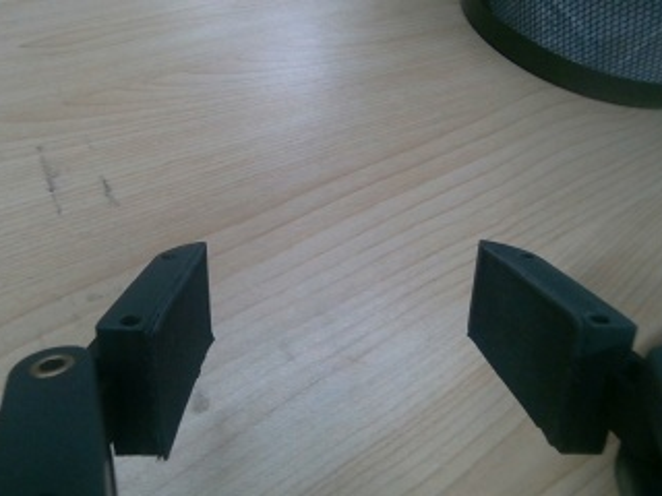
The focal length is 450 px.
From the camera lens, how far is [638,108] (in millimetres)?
281

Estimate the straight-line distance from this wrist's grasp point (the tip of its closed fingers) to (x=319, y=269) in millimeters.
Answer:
68

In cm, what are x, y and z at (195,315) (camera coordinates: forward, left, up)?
(9.0, 2.8, -1.4)

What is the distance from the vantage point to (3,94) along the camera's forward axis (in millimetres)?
207

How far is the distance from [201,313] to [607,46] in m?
0.276

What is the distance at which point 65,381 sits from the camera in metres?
0.061

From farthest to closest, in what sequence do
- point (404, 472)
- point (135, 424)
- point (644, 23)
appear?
1. point (644, 23)
2. point (404, 472)
3. point (135, 424)

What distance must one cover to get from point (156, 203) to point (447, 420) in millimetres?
142

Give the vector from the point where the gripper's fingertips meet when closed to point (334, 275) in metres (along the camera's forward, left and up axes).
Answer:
(0.067, 0.000, -0.004)

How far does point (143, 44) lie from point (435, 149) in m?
0.171

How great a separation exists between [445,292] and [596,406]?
111mm

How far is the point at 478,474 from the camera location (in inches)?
5.87

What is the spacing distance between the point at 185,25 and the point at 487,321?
24.9cm

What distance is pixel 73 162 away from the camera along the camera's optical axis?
0.191 metres

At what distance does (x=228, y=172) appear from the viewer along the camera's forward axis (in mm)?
202

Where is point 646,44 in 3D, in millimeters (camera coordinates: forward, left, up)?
(256, -171, 111)

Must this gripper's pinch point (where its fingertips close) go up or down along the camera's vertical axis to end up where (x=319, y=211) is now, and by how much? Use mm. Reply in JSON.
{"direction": "up", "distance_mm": 23}

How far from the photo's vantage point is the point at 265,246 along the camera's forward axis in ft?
0.602

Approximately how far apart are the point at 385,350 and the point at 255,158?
0.106m

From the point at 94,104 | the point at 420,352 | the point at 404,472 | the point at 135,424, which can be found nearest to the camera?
the point at 135,424

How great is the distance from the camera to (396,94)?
254 millimetres

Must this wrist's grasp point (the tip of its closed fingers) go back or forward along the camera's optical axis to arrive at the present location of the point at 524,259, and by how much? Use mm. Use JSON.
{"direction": "back", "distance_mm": 19}

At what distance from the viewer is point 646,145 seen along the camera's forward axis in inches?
10.29

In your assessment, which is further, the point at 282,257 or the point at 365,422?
the point at 282,257

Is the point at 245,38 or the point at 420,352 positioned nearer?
the point at 420,352

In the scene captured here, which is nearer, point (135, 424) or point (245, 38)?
point (135, 424)

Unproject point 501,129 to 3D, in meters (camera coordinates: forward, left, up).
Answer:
(0.251, -0.092, 0.065)
